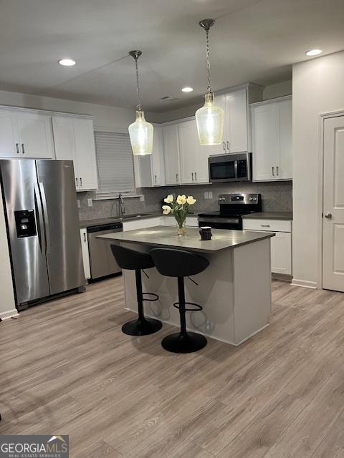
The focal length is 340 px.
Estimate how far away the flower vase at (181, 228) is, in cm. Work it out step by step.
Edges: (181, 221), (182, 236)
True size: about 14.2 cm
Size in pixels = sqrt((182 - 181)^2 + (236 - 221)^2) = 15 px
Distance from the camera = focal length * true size / size in pixels = 340 * 14.2 / 15 = 321.9 cm
